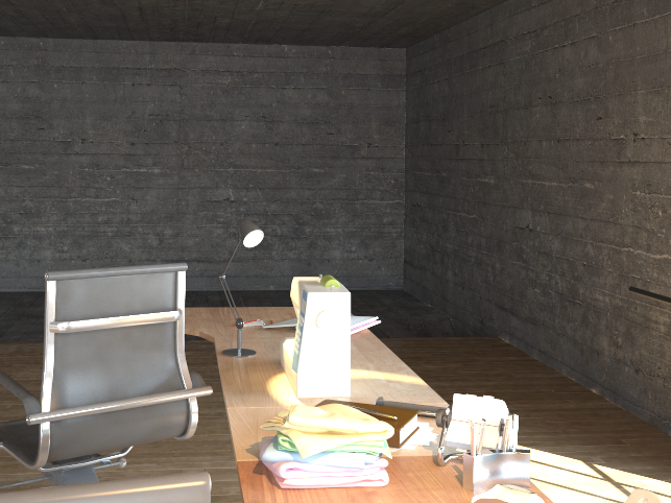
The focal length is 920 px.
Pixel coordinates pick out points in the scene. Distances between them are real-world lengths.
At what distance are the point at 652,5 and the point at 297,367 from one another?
3282 millimetres

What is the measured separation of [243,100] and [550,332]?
465cm

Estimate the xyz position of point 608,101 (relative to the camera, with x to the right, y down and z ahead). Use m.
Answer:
(1.54, -0.85, 5.19)

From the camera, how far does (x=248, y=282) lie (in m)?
9.77

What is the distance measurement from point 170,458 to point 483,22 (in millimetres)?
4545

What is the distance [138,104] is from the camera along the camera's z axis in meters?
9.39

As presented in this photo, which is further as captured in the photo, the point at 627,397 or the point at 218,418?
the point at 627,397

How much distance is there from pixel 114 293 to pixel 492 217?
489 centimetres

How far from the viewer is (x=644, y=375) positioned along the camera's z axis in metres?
4.94

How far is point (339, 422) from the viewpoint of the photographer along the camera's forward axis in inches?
69.3

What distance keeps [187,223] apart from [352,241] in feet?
5.77

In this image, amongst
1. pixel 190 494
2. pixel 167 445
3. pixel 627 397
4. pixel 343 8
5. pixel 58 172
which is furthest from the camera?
pixel 58 172

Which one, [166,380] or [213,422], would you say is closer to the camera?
[166,380]

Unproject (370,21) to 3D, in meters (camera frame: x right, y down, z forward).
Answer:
(0.31, -1.99, 7.82)

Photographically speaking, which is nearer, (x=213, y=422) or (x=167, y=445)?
(x=167, y=445)

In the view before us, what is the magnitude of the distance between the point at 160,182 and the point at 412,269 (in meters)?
2.77

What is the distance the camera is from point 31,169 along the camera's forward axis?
365 inches

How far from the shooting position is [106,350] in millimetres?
2685

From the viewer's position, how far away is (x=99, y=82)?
9298 millimetres

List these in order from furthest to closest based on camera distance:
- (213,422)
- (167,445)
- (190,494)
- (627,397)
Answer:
1. (627,397)
2. (213,422)
3. (167,445)
4. (190,494)

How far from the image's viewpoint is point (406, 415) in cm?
207

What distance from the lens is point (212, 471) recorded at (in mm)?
4035

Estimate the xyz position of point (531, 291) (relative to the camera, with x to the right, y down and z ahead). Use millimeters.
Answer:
(1336, 264, 6427)
